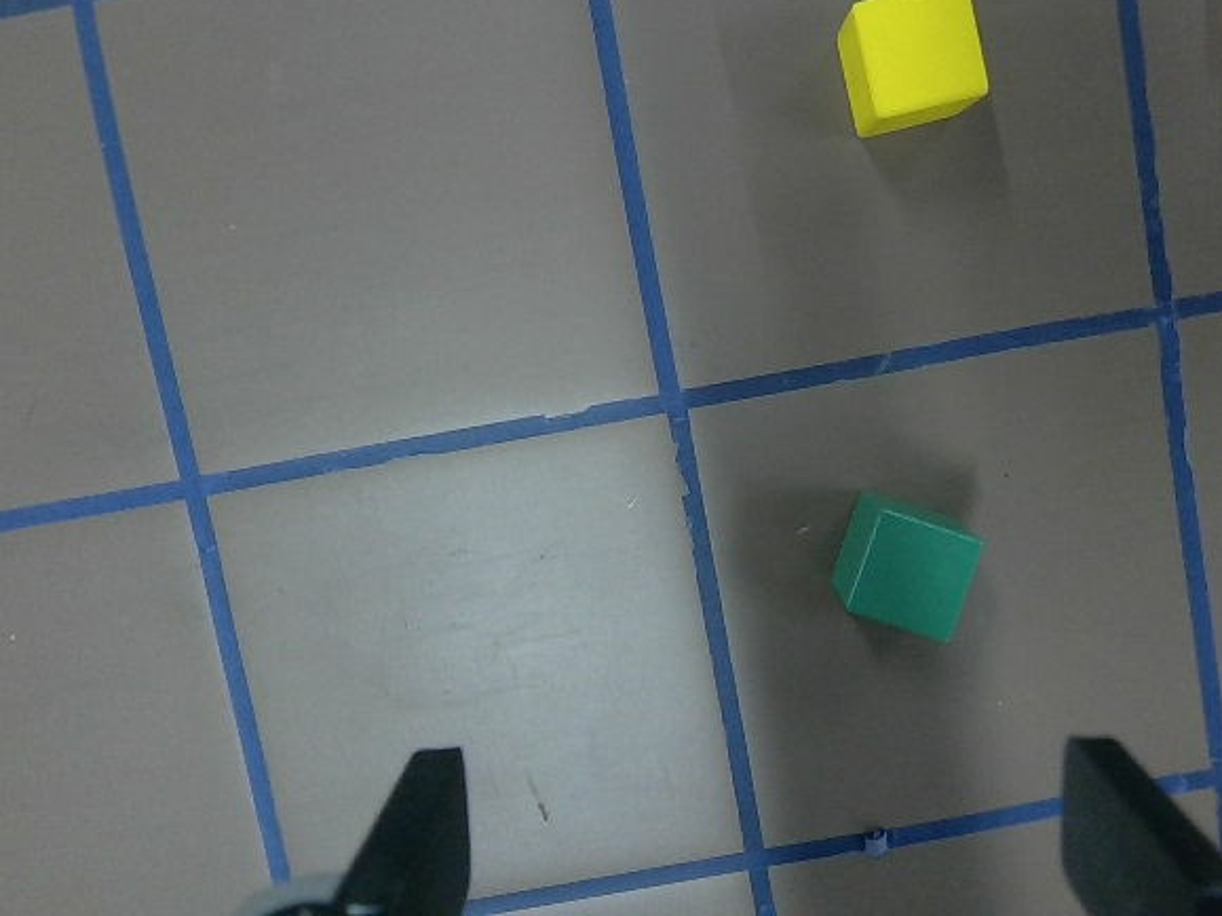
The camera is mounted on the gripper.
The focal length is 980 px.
**Question:** Check whether the width of the green cube at [910, 573] is under 9 cm. (Y/N)
**Answer:** Y

**Question:** What's the camera's distance to the yellow cube at [914, 58]? I need it in cm. Roughly is fine. Tell me briefly.
**Answer:** Approximately 41 cm.

**Question:** From the camera, how far is the green cube at [910, 573]? I need it in cm. Roughly is fine. Tell me briefly.
**Answer:** Roughly 43 cm from the viewpoint.

